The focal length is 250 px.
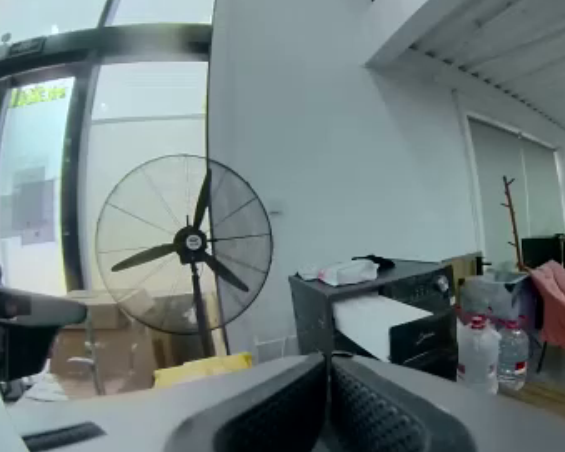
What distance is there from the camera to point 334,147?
1643 millimetres

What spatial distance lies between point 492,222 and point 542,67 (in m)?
1.874

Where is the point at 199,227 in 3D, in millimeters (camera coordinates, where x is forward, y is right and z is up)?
(1109, -366, -7)

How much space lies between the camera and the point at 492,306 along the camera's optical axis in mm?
1383

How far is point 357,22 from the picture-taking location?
1786 mm

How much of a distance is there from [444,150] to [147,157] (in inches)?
95.32

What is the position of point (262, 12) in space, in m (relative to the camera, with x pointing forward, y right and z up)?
(1.582, -0.214, 1.588)

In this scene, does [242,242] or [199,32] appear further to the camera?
[199,32]

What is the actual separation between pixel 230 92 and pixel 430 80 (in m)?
1.903

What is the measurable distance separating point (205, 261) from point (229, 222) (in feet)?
0.699

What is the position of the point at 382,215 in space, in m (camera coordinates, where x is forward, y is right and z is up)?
(1.696, 0.710, 0.072)

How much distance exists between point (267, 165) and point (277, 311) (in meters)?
0.870

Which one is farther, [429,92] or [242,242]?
[429,92]

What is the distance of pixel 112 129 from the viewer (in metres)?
1.636

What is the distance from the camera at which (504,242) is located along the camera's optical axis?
2154mm

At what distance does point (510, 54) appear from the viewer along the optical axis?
153.7cm

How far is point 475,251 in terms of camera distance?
1.951 metres

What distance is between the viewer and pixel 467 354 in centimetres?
101.4

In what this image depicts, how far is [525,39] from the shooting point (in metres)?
1.283

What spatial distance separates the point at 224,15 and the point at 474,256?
9.316 ft
